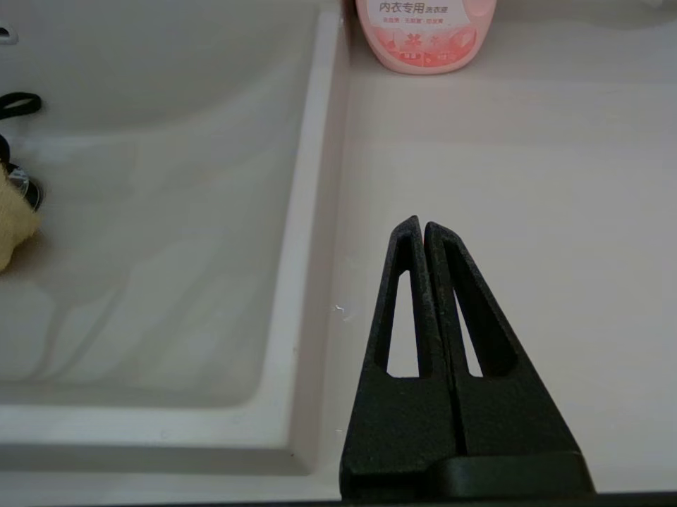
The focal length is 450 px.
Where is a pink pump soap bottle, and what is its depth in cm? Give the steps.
Pixel: (424, 32)
Opposite edges: (366, 37), (484, 37)
Apparent span = 484 − 366 = 118 px
Actual span ≈ 9.5 cm
Distance from the camera = focal length × actual span / apparent span = 450 × 9.5 / 118 = 36.2 cm
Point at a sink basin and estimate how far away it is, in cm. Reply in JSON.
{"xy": [132, 351], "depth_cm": 31.3}
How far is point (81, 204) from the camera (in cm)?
39.0
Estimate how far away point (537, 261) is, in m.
0.295
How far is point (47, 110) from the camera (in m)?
0.414
